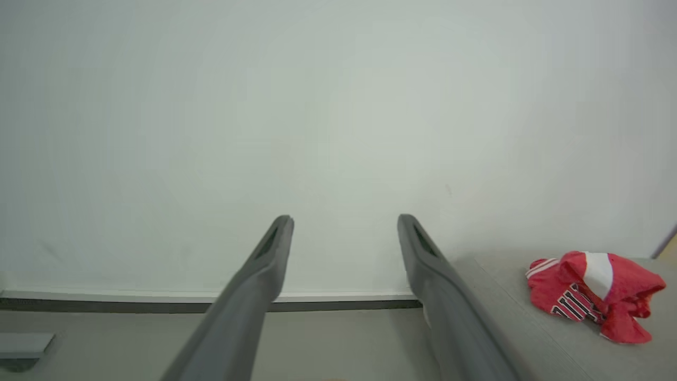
Assess if the spot at pixel (459, 215) is at a larger distance from the camera than the spot at pixel (534, 94).
=> yes
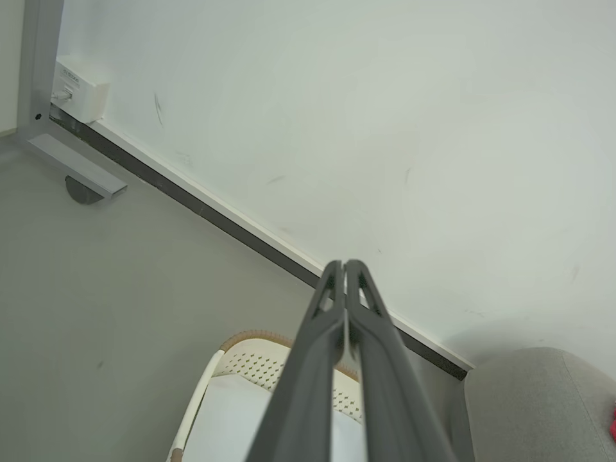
Assess if the spot at pixel (115, 29) is at a larger distance from the camera than the spot at pixel (339, 25).
=> yes
